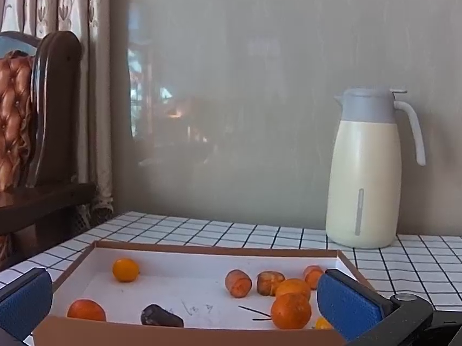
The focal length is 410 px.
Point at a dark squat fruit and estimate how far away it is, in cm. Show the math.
Pixel: (154, 314)
Endpoints: (141, 314), (178, 316)
Span in the image = √((178 − 141)² + (316 − 314)²) = 37 px
Real span ≈ 3.6 cm
Depth = focal length × real span / span in the image = 410 × 3.6 / 37 = 39.9 cm
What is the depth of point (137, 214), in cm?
88.4
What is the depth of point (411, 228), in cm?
73.4
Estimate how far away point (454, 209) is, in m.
0.698
